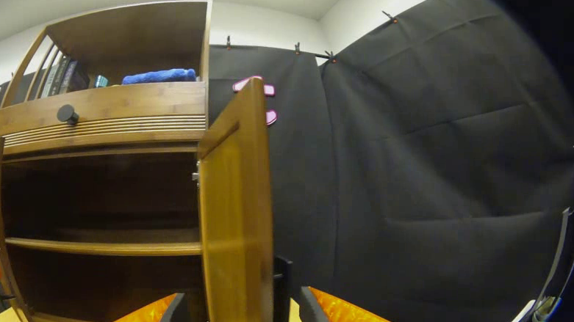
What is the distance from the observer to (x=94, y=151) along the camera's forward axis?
35.4 centimetres

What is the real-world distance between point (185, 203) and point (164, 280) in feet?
1.17

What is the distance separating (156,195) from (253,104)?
71.4cm

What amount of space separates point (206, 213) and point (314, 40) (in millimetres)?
2591

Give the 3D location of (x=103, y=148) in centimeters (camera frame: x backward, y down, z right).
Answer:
(-36.1, -4.3, -35.7)

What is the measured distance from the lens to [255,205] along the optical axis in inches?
7.24

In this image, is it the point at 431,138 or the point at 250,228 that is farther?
the point at 431,138

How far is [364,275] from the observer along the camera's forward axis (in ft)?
3.01

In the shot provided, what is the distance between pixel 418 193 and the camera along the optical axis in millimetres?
812

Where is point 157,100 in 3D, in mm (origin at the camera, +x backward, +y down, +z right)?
(-423, -156, -259)

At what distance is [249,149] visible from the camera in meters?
0.20

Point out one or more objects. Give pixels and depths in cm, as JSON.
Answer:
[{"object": "round knob", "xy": [67, 113], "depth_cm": 30.0}, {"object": "blue cloth", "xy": [159, 75], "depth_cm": 46.3}, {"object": "wooden shoe cabinet", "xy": [102, 119], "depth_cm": 36.5}]

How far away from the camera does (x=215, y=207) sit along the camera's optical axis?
315 mm

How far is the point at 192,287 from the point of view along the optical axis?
702 millimetres

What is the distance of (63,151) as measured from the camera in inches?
12.50

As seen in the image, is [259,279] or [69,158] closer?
[259,279]

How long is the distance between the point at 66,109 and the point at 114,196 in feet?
1.64
